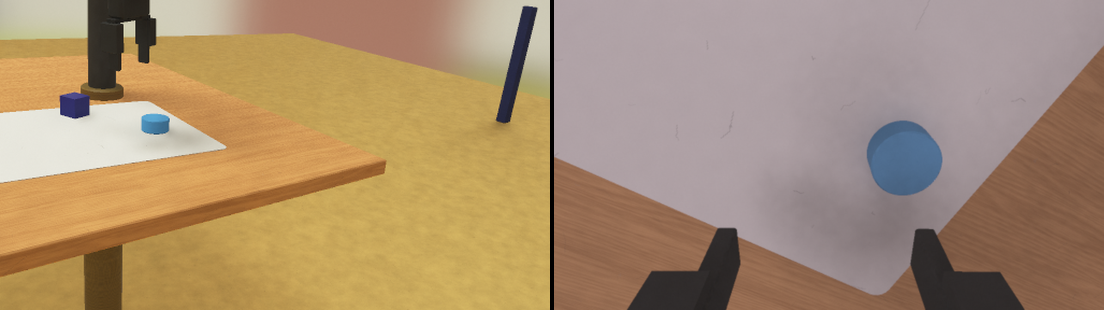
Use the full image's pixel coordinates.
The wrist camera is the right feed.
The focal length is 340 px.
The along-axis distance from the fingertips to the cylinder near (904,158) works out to 10.2 cm.
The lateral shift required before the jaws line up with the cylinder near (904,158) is 5.5 cm to the right.
